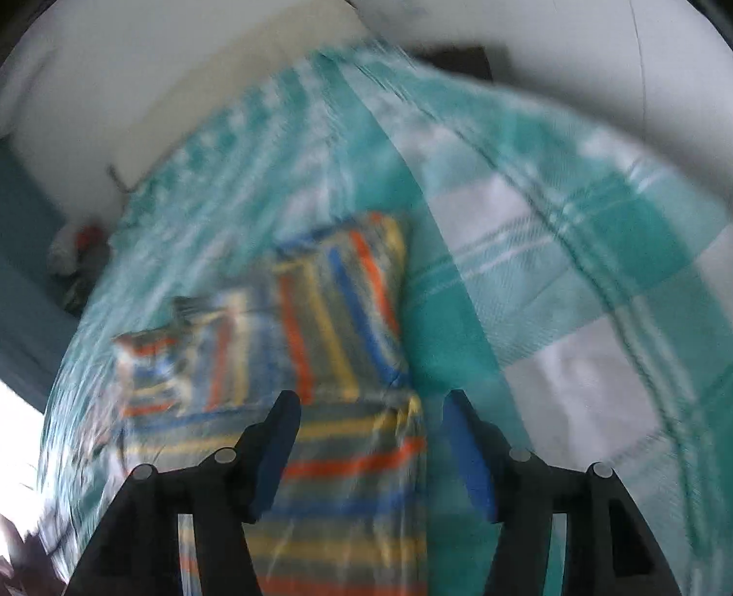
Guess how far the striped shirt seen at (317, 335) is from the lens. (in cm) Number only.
20.4
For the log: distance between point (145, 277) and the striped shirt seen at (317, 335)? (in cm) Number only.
58.4
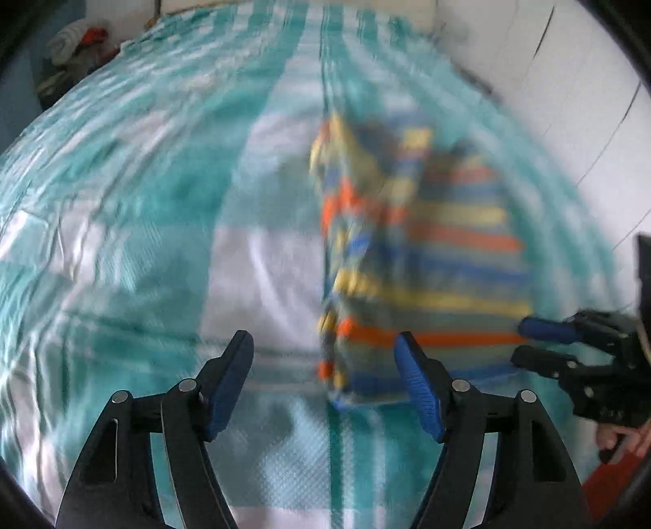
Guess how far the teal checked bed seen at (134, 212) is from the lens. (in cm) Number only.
14.6
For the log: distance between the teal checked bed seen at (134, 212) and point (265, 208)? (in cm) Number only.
10.4
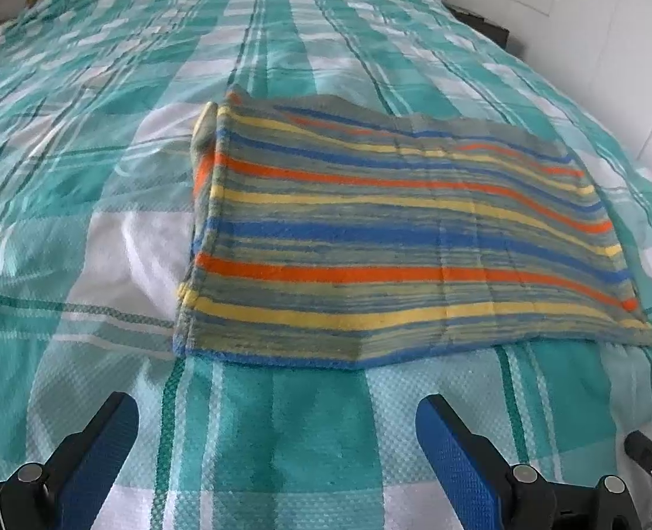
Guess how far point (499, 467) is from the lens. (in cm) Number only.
7.0
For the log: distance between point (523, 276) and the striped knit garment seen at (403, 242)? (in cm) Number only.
8.4
